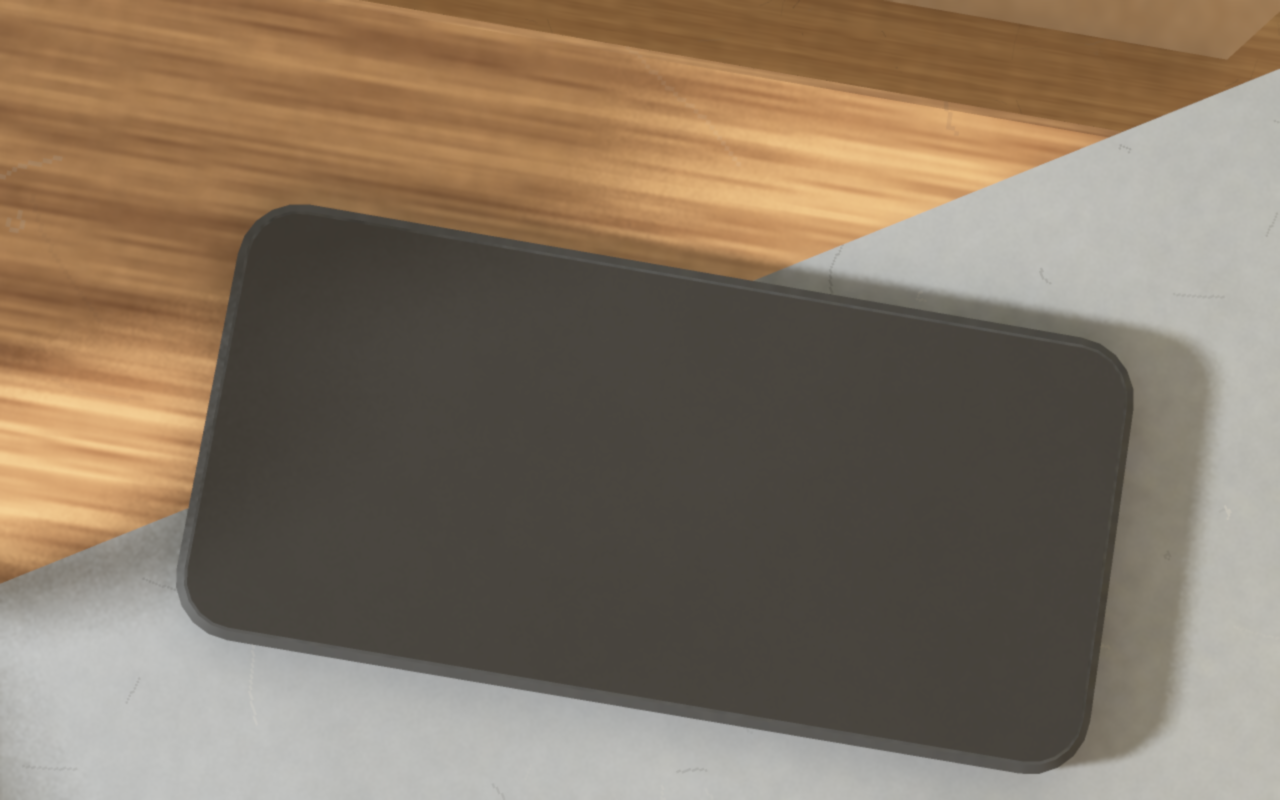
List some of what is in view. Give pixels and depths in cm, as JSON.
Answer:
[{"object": "phone", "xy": [658, 489], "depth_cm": 35.4}]

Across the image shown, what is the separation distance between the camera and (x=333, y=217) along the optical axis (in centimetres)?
35.8

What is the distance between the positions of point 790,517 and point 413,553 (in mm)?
61

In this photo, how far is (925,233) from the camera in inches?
14.56

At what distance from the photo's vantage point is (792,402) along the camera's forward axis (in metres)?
0.357

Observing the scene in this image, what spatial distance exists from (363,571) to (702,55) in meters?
0.699

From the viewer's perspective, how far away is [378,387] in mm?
355

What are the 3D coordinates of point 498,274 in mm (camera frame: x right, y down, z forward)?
(-23, -20, 358)

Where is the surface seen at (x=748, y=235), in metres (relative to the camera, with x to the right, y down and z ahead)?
(0.018, -0.028, 0.369)

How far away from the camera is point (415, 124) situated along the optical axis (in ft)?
1.212

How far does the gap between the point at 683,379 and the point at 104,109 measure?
107 mm

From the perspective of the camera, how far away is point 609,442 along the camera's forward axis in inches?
13.98

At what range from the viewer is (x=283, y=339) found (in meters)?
0.355

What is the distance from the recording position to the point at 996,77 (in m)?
1.025
